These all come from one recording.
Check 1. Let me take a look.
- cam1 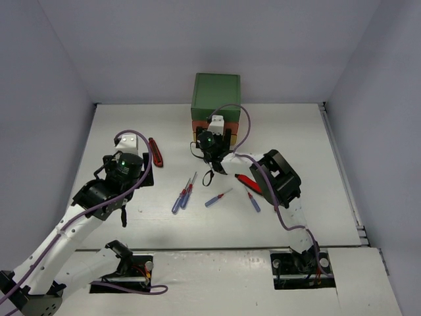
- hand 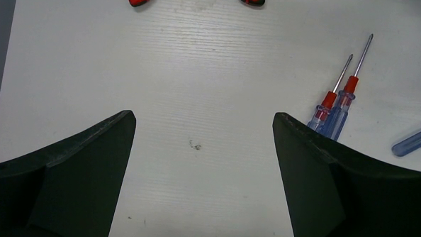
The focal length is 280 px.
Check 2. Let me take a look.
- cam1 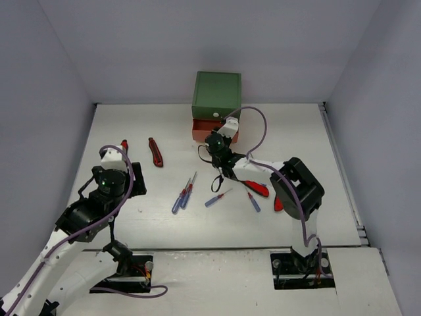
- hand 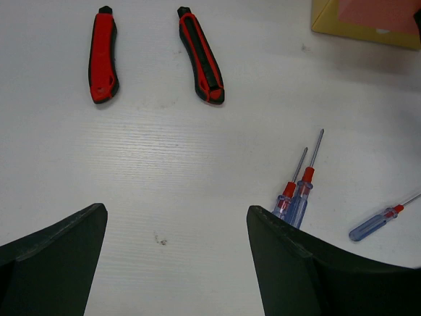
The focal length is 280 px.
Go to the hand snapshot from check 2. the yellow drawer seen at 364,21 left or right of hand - right
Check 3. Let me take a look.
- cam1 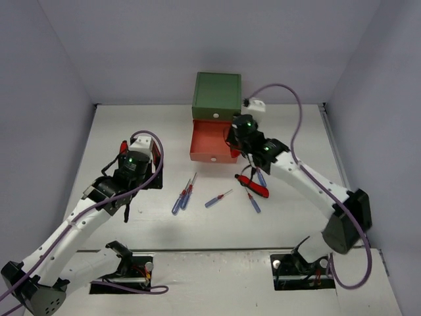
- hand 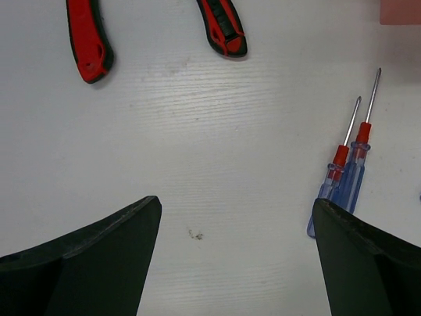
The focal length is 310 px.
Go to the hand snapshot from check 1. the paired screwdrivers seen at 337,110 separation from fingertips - 25 centimeters
